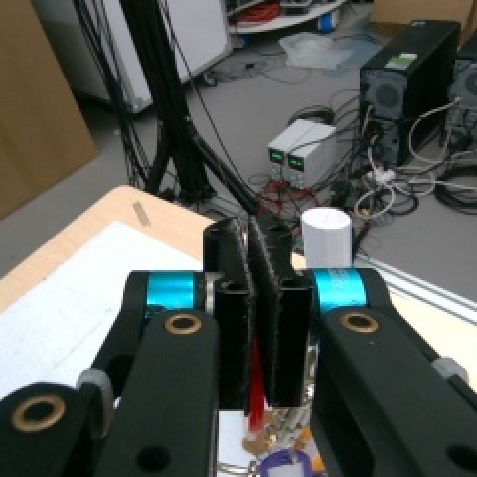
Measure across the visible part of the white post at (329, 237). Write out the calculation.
Physical span ≈ 2.0 cm
Endpoints: (303, 237), (352, 237)
Apparent span = 352 - 303 = 49 px
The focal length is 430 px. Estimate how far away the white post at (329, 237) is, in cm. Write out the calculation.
Depth = focal length * physical span / apparent span = 430 * 2.0 / 49 = 17.6 cm
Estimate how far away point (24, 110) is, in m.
1.808
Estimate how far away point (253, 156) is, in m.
1.806
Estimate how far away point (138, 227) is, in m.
0.648
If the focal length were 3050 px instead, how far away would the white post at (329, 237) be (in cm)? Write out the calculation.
Depth = focal length * physical span / apparent span = 3050 * 2.0 / 49 = 124.5 cm
